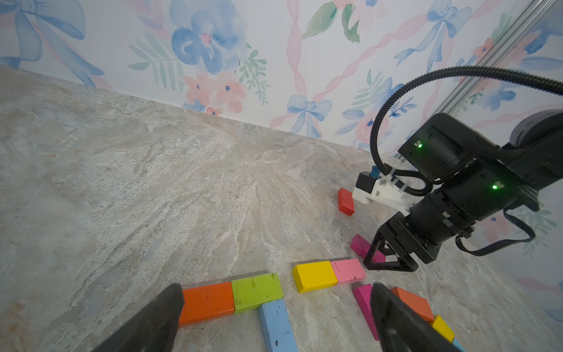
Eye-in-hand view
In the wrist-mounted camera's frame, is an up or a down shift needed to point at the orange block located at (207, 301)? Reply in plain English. Nudge it down.
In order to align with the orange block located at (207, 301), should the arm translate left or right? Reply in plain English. Left, that's it.
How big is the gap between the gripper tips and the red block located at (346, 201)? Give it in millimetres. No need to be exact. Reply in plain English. The fingertips are 344 mm from the red block located at (346, 201).
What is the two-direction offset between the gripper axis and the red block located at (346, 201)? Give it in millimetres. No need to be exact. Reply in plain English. The alignment correction needed for the red block located at (346, 201) in the gripper's own frame is 142 mm to the right and 136 mm down.
